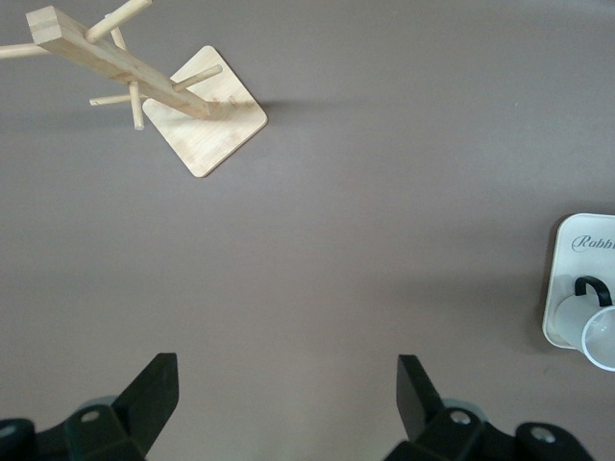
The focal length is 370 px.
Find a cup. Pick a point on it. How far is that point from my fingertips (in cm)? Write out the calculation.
Where the fingertips would meet: pixel (287, 375), depth ~ 16.4 cm
Cup: pixel (583, 319), depth ~ 52.8 cm
Ahead = object depth - fingertip depth = 52.8 - 16.4 = 36.4 cm
Right of the fingertips ~ 40.1 cm
Down from the fingertips ~ 5.9 cm
Total distance = sqrt(ahead**2 + right**2 + down**2) = sqrt(36.4**2 + 40.1**2 + 5.9**2) = 54.5 cm
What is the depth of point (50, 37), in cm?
29.9
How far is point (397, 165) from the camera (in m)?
0.608
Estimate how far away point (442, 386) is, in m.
0.639
